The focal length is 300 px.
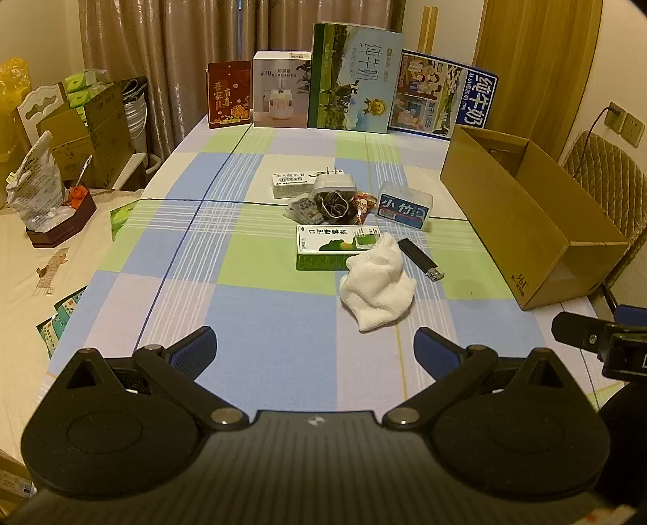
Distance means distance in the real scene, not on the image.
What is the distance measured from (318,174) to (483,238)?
29.9 cm

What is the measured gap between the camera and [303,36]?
1.242 meters

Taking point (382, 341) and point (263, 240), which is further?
point (263, 240)

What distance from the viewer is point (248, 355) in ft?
0.974

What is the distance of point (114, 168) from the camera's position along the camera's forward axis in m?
1.060

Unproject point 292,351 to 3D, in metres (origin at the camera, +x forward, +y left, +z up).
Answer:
(0.305, 0.025, -0.099)

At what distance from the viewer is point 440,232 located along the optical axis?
461 millimetres

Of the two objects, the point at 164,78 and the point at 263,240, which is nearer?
the point at 263,240

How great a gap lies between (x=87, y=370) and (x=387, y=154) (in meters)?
0.666

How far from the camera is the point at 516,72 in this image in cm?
64.1

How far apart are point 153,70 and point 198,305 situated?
5.108 ft

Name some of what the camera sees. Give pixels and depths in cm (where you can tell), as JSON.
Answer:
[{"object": "clear toothpick case", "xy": [404, 206]}, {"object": "dark pouch", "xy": [332, 206], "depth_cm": 42.5}, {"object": "white charger", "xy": [334, 183], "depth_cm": 43.3}, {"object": "checked bench", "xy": [259, 315], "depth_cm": 33.4}, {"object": "green medicine box", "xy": [324, 246], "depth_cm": 37.6}, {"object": "slim black lighter", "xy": [419, 258], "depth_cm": 40.5}]

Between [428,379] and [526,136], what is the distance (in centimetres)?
95.9

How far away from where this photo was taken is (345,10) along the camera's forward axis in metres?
1.133

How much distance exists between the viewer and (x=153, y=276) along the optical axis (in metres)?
0.358

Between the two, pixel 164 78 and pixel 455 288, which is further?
pixel 164 78

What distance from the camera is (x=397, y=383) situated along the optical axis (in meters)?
0.284

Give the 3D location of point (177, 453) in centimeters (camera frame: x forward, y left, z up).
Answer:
(4.5, 2.7, -3.8)
